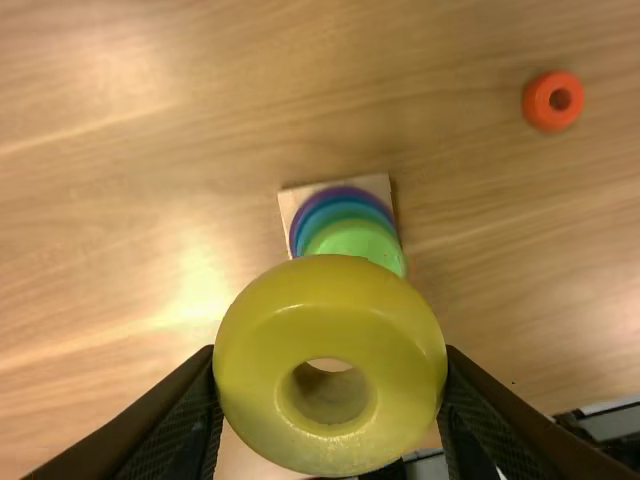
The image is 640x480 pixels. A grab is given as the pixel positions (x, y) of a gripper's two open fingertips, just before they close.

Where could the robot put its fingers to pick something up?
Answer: [[540, 61], [552, 143]]

